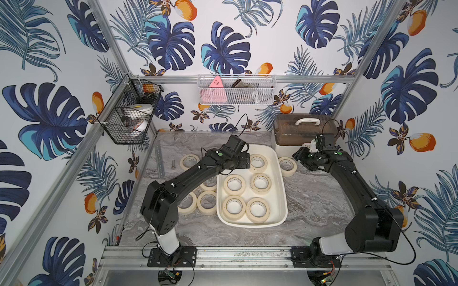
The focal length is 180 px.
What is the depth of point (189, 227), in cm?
84.3
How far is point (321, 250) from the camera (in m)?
0.645
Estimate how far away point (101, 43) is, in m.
0.772
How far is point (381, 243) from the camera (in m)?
0.439
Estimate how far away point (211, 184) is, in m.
0.980
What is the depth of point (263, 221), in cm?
84.1
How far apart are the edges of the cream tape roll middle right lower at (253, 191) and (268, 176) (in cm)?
12.0
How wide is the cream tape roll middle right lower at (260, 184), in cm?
11.1
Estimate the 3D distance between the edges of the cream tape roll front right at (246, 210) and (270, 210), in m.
0.118
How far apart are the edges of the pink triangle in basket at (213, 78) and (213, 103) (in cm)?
12.4
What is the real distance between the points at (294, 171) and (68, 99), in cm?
104.7
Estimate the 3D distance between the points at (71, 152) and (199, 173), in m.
0.466
